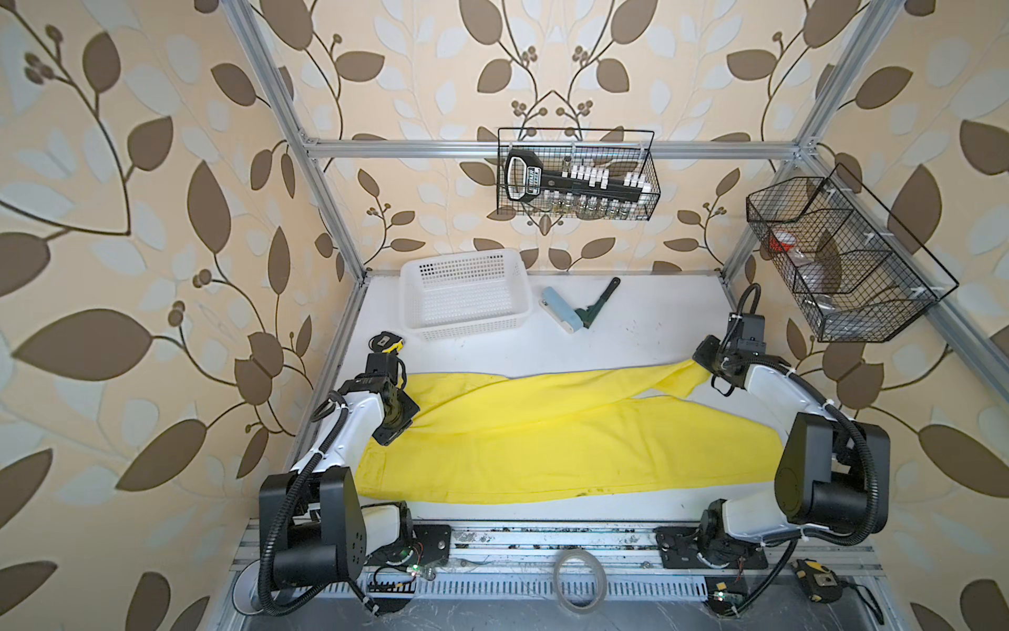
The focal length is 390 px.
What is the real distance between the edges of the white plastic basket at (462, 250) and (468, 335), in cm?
27.4
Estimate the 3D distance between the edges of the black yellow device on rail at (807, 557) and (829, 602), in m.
0.067
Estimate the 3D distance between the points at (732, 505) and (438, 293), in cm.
89.1
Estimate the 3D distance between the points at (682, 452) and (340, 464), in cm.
73.1
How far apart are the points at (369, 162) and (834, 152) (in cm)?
108.8
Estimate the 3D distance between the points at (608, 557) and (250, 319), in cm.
85.3
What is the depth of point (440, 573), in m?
0.730
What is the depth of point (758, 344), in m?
0.713
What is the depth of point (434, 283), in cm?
116.4
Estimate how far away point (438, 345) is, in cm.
107.6
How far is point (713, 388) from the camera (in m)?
0.803
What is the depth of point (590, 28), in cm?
76.1
